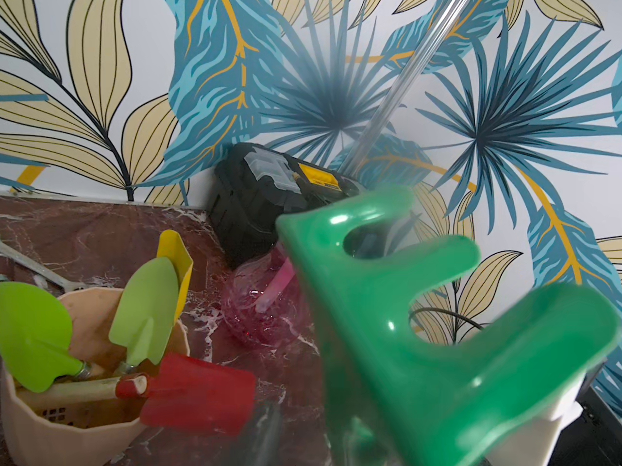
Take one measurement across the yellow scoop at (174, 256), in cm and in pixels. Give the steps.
True size: about 6.8 cm
Endpoints: (167, 230), (186, 298)
Size in pixels = sqrt((186 - 167)^2 + (298 - 230)^2) = 71 px
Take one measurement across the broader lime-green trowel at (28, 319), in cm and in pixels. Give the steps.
True size: about 9.3 cm
Endpoints: (14, 282), (53, 382)
Size in pixels = sqrt((53 - 14)^2 + (382 - 282)^2) = 107 px
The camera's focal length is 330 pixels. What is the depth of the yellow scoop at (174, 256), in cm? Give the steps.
Depth = focal length * true size / size in pixels = 330 * 6.8 / 71 = 31.6 cm
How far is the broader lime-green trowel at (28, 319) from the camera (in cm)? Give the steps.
Depth = focal length * true size / size in pixels = 330 * 9.3 / 107 = 28.7 cm
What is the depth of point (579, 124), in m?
0.655
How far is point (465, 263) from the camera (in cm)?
7.8
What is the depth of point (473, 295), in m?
0.782
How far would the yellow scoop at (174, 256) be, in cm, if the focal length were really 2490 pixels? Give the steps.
Depth = focal length * true size / size in pixels = 2490 * 6.8 / 71 = 238.5 cm
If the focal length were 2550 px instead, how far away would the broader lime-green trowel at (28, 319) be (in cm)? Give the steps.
Depth = focal length * true size / size in pixels = 2550 * 9.3 / 107 = 221.6 cm
